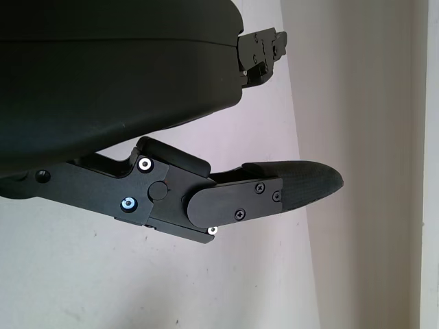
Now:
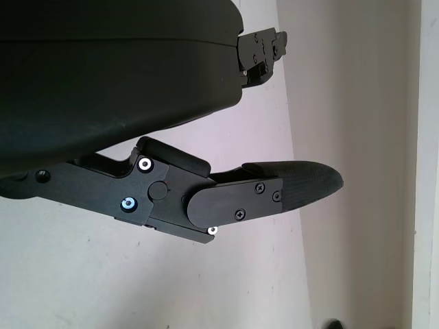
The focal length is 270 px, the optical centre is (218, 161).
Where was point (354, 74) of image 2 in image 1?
[359, 64]
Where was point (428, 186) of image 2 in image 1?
[436, 177]
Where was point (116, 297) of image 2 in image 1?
[124, 292]
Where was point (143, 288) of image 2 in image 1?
[151, 283]
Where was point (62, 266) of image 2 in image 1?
[69, 261]
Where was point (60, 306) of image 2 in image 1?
[68, 302]
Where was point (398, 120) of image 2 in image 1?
[405, 111]
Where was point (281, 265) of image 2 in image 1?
[288, 259]
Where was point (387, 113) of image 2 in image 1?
[393, 103]
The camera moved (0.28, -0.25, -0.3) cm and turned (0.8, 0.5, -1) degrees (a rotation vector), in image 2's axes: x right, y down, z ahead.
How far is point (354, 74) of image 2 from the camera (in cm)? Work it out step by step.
Same point in image 1: (359, 64)
Lens distortion: small
Corrected for the turn = (359, 64) rotated by (-0.8, -0.5, 1) degrees = (357, 71)
Parallax in x = 357 - 354 = 3 px, too small to triangulate
Depth by eye ~ 30.7 cm
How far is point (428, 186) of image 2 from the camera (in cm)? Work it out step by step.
Same point in image 1: (436, 177)
Lens distortion: small
Corrected for the turn = (436, 177) rotated by (-0.8, -0.5, 1) degrees = (432, 184)
Parallax in x = 432 - 428 = 4 px, too small to triangulate
Depth by eye ~ 28.8 cm
